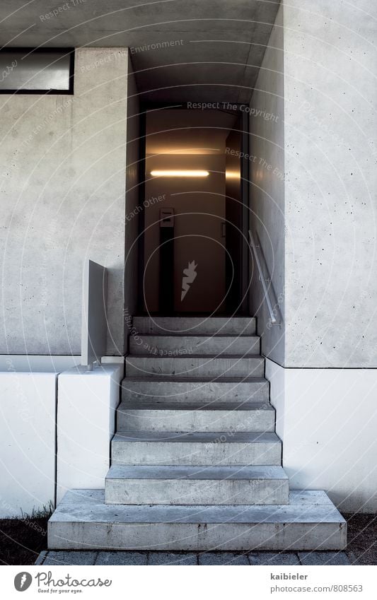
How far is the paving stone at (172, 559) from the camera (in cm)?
260.7
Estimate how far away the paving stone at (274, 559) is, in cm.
261.7
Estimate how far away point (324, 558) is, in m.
2.62
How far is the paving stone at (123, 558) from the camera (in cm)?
259.8
